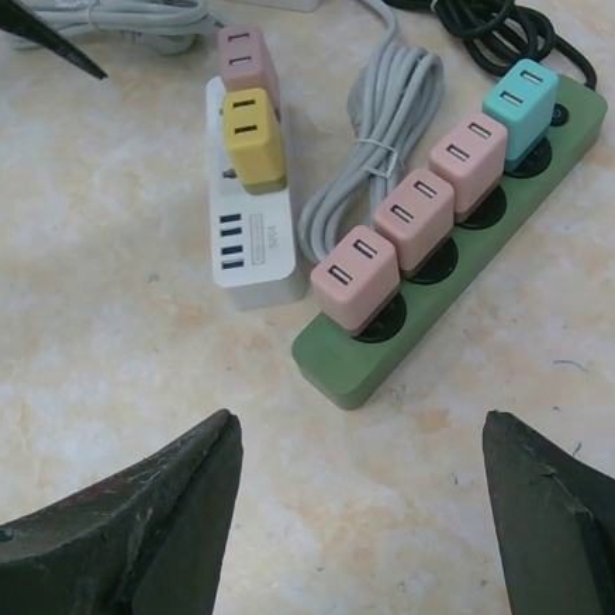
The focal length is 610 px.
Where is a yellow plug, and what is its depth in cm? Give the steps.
Pixel: (251, 123)
Endpoints: (244, 91), (261, 193)
Apparent size = √((261 - 244)² + (193 - 91)²) = 103 px
True size ≈ 5.6 cm
Depth = focal length × true size / apparent size = 610 × 5.6 / 103 = 33.2 cm
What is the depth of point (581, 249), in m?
0.371
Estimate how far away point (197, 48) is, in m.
0.451
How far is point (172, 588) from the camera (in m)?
0.099
